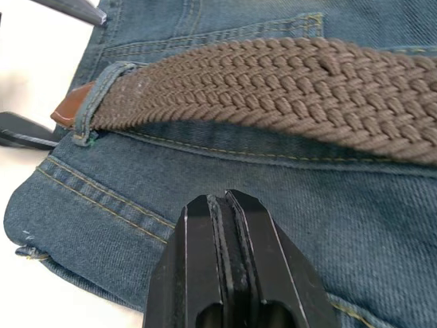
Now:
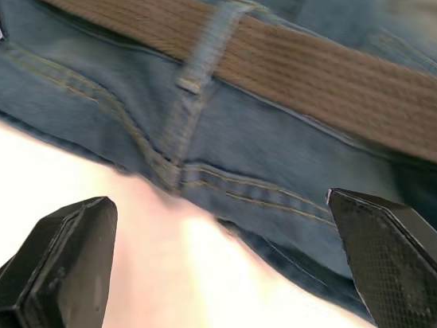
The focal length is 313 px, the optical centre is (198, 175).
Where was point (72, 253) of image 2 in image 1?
on the gripper
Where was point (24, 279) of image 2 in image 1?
on the gripper
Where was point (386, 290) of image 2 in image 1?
on the gripper
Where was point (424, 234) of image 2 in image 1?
on the gripper
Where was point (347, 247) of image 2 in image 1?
on the gripper
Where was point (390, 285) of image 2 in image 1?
on the gripper
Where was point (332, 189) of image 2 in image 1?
on the gripper
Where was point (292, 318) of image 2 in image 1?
out of view
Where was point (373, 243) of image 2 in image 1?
on the gripper
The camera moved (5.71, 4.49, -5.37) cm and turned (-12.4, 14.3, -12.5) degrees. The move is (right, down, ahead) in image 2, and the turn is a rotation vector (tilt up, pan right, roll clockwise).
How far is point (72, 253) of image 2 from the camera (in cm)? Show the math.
In image 1: it moves with the camera, so can't triangulate
Estimated depth: about 6.5 cm
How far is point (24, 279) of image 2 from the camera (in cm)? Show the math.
In image 1: it moves with the camera, so can't triangulate
Estimated depth: about 5.8 cm
